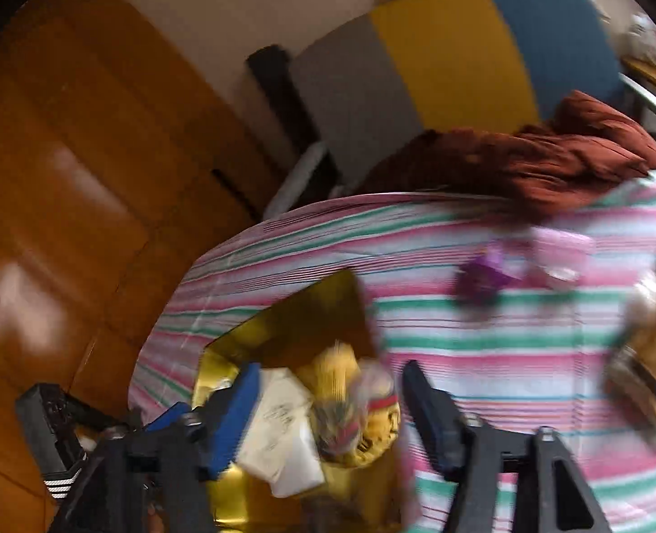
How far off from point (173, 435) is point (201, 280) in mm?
733

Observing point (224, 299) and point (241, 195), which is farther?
point (241, 195)

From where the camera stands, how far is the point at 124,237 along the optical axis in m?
0.798

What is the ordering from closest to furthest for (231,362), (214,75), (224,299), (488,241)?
(488,241) < (231,362) < (224,299) < (214,75)

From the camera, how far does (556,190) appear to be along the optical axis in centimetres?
23.6

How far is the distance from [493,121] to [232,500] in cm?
103.7

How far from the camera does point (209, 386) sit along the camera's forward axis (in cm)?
35.8

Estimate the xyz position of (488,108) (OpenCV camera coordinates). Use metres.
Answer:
(0.465, -0.479, 0.623)

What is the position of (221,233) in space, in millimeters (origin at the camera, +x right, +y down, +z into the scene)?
(-466, -150, 1151)

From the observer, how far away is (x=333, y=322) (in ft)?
1.143

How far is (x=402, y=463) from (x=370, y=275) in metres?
0.249

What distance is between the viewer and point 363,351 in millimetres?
296

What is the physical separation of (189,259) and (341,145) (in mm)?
731

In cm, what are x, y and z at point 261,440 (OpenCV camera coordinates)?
(-6.4, 16.4, 22.3)

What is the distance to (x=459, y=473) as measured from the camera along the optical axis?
0.177 feet

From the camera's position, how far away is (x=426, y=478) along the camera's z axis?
171 millimetres

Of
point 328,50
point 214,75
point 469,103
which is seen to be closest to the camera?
point 469,103

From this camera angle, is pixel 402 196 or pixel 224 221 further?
pixel 224 221

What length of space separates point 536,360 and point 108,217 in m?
1.148

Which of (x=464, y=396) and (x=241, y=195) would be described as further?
(x=241, y=195)

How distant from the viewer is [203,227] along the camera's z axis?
1082 millimetres

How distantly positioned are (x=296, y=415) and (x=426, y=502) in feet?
0.474

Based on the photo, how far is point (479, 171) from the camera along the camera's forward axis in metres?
0.297
